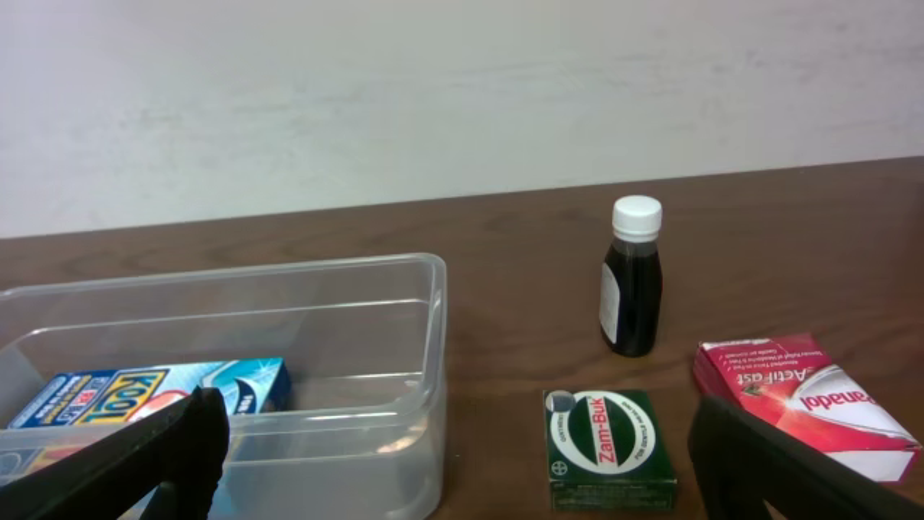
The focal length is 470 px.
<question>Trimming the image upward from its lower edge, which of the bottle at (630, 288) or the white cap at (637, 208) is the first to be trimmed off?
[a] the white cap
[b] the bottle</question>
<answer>b</answer>
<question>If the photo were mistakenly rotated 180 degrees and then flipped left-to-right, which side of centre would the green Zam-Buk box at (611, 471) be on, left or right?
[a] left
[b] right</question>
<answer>b</answer>
